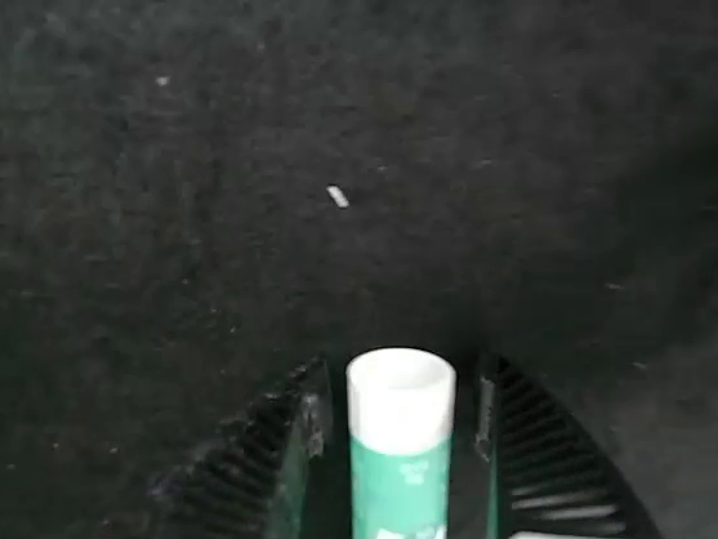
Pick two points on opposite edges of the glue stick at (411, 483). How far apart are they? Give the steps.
Physical size ≈ 2.0 cm
Edge pixels: (352, 483), (447, 483)
Apparent size = 447 - 352 = 95 px
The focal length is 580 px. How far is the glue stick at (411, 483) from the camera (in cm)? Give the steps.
Distance from the camera = focal length · physical size / apparent size = 580 · 2.0 / 95 = 12.2 cm
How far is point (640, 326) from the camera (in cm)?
13.2
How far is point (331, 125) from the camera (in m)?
0.11
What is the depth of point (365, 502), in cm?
12.4
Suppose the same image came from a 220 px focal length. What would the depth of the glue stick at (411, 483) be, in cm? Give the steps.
Distance from the camera = focal length · physical size / apparent size = 220 · 2.0 / 95 = 4.6 cm
